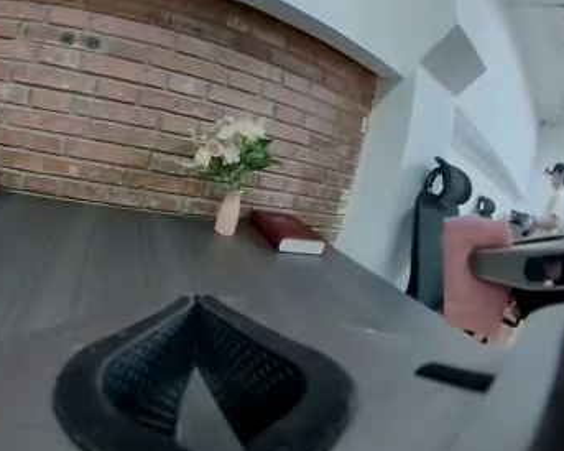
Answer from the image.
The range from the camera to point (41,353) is 6.9 inches.
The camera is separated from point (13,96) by 12.3 inches.
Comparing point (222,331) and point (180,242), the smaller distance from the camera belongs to point (222,331).
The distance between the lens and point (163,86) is 21.3 inches.
